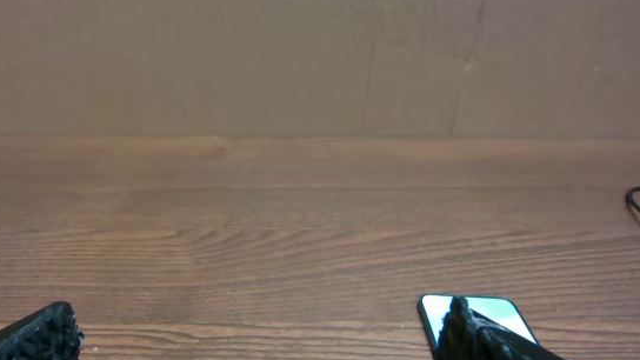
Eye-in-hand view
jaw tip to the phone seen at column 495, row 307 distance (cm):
28.1
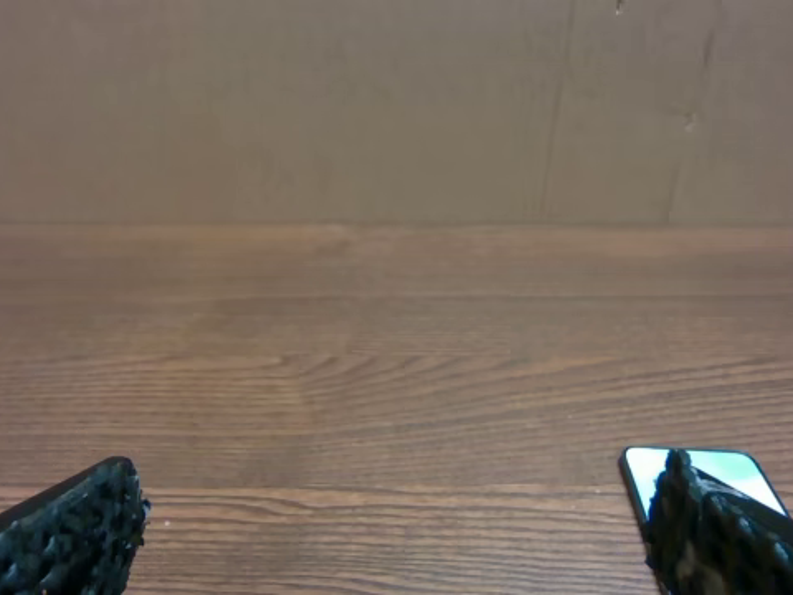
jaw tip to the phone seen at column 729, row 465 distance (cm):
28.1
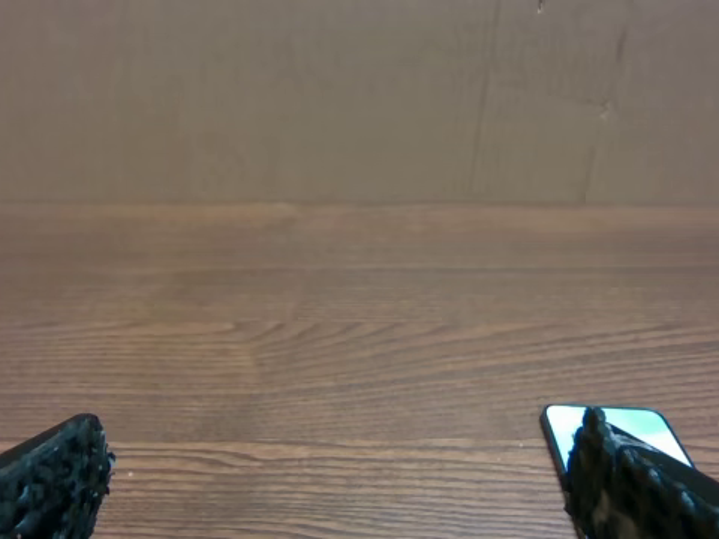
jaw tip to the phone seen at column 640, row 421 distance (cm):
28.1
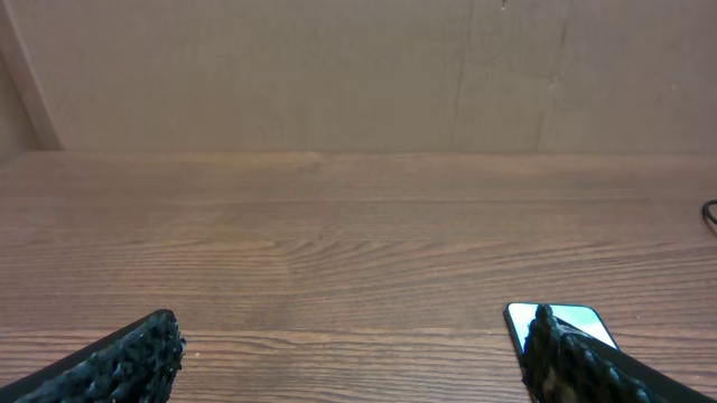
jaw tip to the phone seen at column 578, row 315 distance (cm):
28.1
